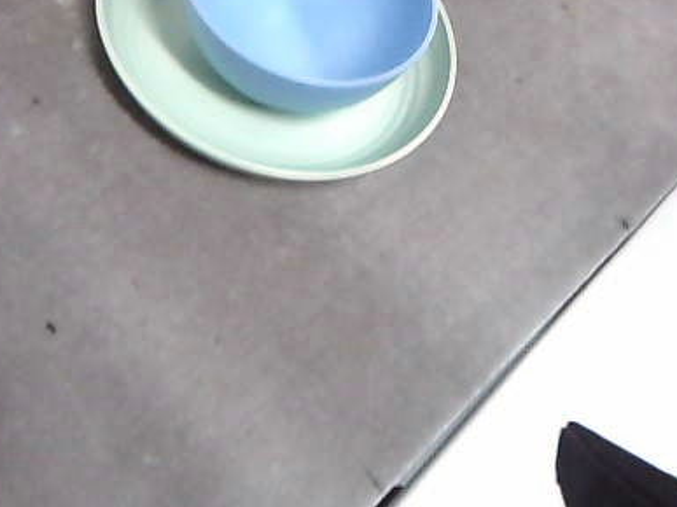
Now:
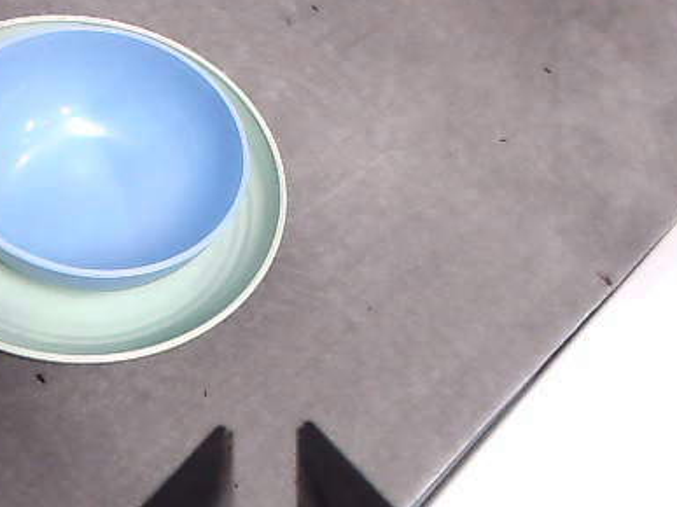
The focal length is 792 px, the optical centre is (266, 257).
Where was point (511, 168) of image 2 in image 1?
[526, 111]
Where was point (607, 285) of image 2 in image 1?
[625, 229]
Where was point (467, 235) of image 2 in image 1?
[481, 179]
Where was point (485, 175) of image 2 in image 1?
[499, 118]
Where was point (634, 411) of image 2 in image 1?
[650, 356]
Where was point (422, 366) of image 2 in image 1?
[435, 312]
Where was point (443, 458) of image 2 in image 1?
[456, 404]
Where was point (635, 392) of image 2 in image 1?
[652, 337]
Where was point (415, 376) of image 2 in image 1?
[428, 322]
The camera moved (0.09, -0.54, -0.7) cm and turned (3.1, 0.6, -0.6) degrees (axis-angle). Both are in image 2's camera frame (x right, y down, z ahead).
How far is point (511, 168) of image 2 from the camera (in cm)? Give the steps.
In image 1: (526, 111)
Lens distortion: small
With the camera's turn undone = (526, 111) rotated by (-3.1, -0.6, 0.6) degrees = (516, 158)
Disparity in y = 158 - 168 = -10 px
Pixels from centre = 158 - 257 = -99 px
Depth = (focal length * move down - pixels from centre * move ahead) / disparity = (792 * (-0.54) - (-99) * (-0.7)) / (-10) = (-427.68 - 69.3) / (-10) = -496.98 / (-10) = 49.7 cm
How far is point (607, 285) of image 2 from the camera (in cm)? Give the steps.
In image 1: (625, 229)
Lens distortion: small
With the camera's turn undone = (625, 229) rotated by (-3.1, -0.6, 0.6) degrees = (615, 276)
Disparity in y = 276 - 285 = -9 px, too small to triangulate
Depth by eye ~ 46.4 cm
